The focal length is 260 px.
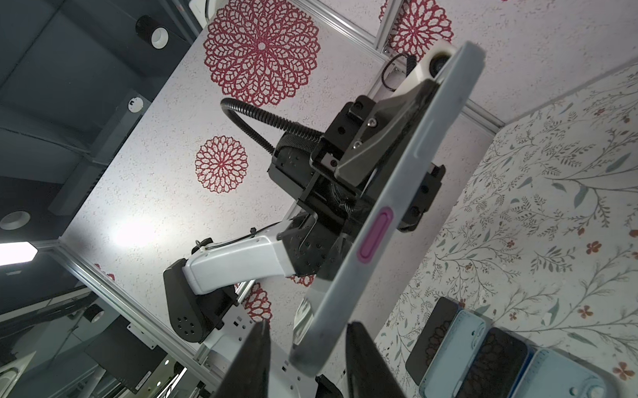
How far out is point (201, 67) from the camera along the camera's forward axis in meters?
0.82

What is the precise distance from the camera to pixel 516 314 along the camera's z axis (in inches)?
14.60

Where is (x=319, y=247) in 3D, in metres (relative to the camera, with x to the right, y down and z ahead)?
(-0.001, 0.052, 0.296)

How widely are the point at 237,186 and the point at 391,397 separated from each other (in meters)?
0.78

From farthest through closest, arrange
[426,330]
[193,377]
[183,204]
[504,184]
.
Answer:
[193,377], [183,204], [504,184], [426,330]

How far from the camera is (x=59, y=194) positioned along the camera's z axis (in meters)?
2.31

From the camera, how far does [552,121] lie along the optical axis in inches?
21.16

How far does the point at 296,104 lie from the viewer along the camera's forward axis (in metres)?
0.81

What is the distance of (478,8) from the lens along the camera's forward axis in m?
0.55

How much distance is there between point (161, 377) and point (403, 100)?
1106 millimetres

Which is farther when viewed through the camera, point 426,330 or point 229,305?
point 426,330

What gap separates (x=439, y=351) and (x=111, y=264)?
2.981ft

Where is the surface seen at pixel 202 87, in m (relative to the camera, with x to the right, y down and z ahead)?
(-0.378, -0.342, 0.812)

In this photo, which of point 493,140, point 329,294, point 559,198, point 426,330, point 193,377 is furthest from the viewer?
point 193,377

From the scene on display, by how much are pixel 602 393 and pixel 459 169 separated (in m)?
0.63

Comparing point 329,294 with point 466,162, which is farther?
point 466,162

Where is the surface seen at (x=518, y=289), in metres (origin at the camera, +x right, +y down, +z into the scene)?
(0.288, 0.122, 0.390)

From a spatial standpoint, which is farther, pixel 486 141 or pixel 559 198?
pixel 486 141

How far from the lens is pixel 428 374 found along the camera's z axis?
0.45m

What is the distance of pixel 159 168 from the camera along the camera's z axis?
2.610ft

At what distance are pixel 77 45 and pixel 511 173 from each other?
3.31 meters

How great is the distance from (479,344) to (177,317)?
1.450ft

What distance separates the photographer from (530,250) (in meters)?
0.41
